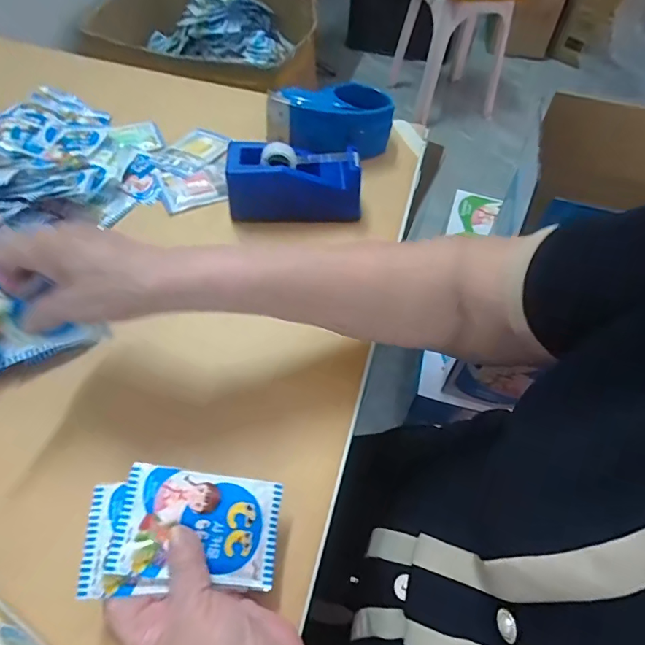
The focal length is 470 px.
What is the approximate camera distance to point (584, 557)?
223 mm

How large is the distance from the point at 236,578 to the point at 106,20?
1.52 m

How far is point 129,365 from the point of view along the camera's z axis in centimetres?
40.4

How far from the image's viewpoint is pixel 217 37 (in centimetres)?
124.4

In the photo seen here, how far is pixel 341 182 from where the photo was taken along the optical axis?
1.676ft

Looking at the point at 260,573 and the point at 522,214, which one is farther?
the point at 522,214

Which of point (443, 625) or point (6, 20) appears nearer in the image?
point (443, 625)

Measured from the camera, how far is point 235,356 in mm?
422

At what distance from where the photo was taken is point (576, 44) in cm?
201.2

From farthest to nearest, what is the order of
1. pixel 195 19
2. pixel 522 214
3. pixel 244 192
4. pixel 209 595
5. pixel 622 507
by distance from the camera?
pixel 195 19, pixel 522 214, pixel 244 192, pixel 209 595, pixel 622 507

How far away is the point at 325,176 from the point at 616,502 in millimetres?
409

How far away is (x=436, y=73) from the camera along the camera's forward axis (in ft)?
6.27

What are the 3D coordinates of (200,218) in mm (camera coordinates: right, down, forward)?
(-140, -119, 535)

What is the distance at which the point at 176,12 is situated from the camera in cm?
133.8

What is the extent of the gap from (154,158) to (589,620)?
0.60m

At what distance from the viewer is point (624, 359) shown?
23.7cm

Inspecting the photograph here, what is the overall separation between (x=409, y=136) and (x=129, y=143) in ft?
1.24

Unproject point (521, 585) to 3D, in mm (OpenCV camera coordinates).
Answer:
(108, 143, 254)

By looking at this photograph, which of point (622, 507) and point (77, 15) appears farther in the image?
point (77, 15)

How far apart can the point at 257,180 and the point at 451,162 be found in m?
1.37

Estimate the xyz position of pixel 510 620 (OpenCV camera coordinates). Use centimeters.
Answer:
(10.7, 16.9, 26.5)

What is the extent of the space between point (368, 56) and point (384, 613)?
83.22 inches

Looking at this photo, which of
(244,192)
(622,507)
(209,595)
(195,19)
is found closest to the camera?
(622,507)
